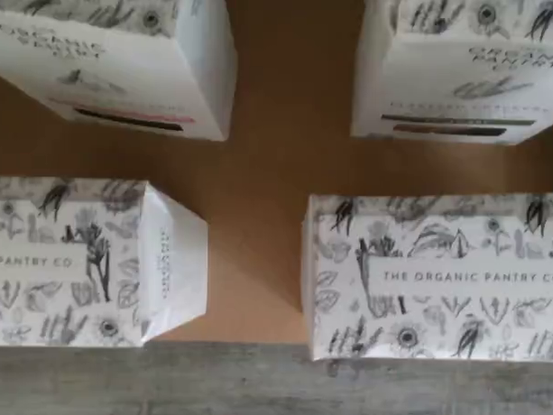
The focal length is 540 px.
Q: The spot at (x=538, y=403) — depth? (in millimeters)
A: 447 mm from the camera.
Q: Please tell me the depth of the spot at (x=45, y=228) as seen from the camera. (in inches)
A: The spot at (x=45, y=228) sits about 8.2 in away.
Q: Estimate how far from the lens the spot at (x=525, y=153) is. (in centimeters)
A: Maybe 39.7 cm.
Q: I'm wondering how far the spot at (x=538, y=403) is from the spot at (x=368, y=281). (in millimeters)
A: My estimate is 332 mm.
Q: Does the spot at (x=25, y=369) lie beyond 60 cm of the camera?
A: No.
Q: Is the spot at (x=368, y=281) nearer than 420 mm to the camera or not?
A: Yes.
